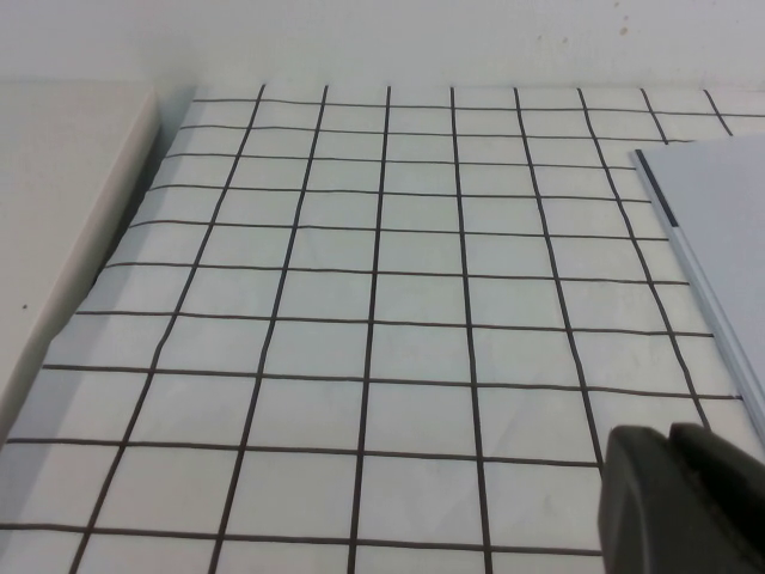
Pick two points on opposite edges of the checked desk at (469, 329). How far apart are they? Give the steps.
True span ≈ 32.4 cm
Edge pixels: (63, 329), (709, 329)
Span in the image = 709 - 63 = 646 px
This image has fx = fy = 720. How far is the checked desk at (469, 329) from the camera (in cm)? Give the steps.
Depth = focal length * true span / span in the image = 720 * 32.4 / 646 = 36.1 cm
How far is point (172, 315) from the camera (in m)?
0.375
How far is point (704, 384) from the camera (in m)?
0.337
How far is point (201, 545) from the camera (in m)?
0.276
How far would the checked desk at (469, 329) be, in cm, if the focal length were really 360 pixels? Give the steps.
Depth = focal length * true span / span in the image = 360 * 32.4 / 646 = 18.1 cm
